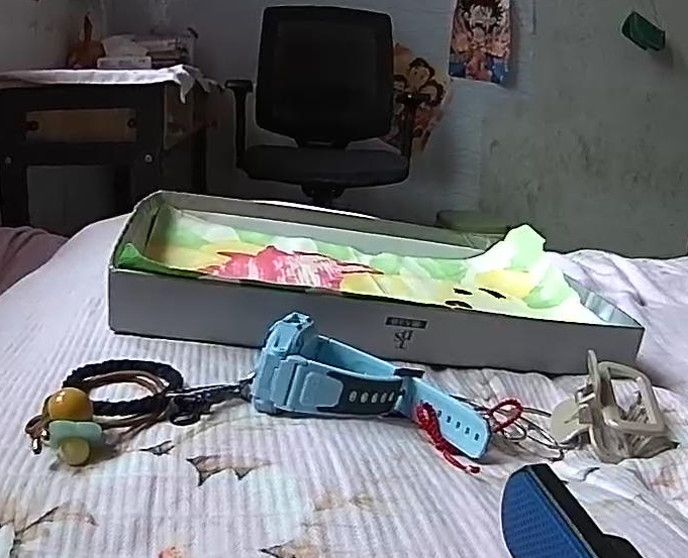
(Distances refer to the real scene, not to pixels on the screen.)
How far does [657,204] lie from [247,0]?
6.328 ft

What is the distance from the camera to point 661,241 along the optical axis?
2.592 m

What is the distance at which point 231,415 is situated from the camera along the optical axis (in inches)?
9.89

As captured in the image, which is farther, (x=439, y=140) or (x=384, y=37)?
(x=439, y=140)

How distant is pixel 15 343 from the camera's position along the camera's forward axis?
12.19 inches

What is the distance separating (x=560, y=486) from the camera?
0.329 feet

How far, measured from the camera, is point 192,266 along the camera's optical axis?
1.476ft

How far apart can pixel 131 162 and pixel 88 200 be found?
0.688m

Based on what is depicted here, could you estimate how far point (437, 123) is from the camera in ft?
7.671

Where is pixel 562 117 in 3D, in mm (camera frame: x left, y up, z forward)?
(-908, 653, 2388)

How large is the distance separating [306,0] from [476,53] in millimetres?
680

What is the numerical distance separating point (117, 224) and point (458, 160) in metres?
1.905

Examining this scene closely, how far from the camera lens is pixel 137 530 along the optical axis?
0.595 feet

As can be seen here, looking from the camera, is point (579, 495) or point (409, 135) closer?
point (579, 495)

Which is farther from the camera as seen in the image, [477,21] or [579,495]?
[477,21]

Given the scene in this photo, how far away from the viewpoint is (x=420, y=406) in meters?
0.278

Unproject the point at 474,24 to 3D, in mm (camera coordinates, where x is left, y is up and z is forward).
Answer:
(-531, 978, 2246)

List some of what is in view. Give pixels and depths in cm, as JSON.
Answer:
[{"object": "blue watch", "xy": [335, 379], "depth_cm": 26.2}]
